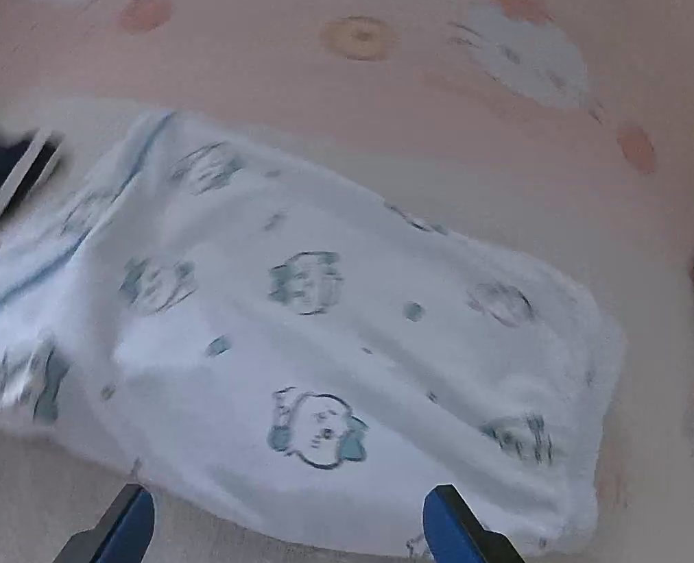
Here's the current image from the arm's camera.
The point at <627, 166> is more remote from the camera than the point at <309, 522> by 0.296 m.
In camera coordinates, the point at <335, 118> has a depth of 0.370 m.
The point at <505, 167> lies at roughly 0.379 m from the camera.
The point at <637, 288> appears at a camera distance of 0.323 m.
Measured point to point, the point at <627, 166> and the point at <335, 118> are 0.375 m apart.
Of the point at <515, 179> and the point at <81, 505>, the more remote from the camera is the point at <515, 179>.
